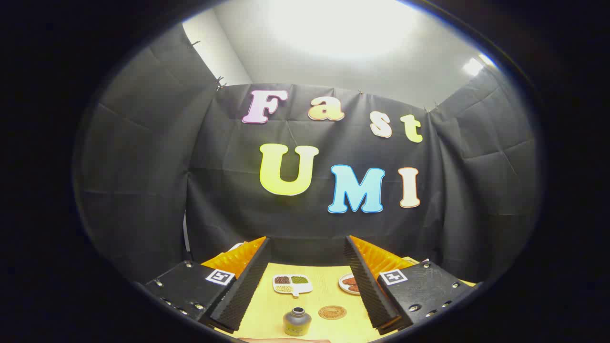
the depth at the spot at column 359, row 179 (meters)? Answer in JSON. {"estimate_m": 0.84}
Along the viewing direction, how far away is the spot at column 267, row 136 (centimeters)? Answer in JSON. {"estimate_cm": 85}
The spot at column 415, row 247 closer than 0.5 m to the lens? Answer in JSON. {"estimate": false}
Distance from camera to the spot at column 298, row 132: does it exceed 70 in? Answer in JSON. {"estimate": false}
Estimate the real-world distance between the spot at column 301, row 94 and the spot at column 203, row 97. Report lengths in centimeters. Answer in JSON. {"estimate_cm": 73}
